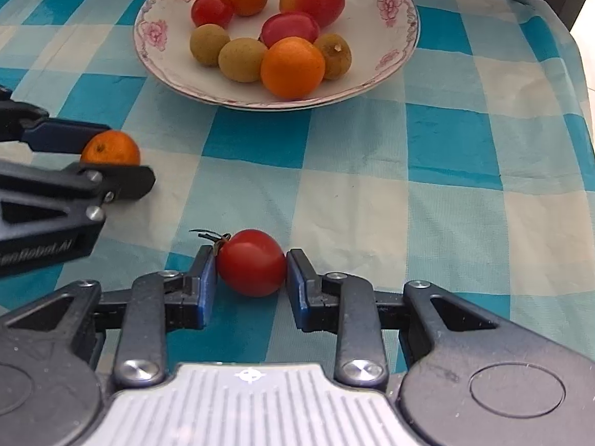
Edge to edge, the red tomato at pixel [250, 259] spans 2.5 centimeters.
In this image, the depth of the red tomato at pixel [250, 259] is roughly 12.6 centimeters.
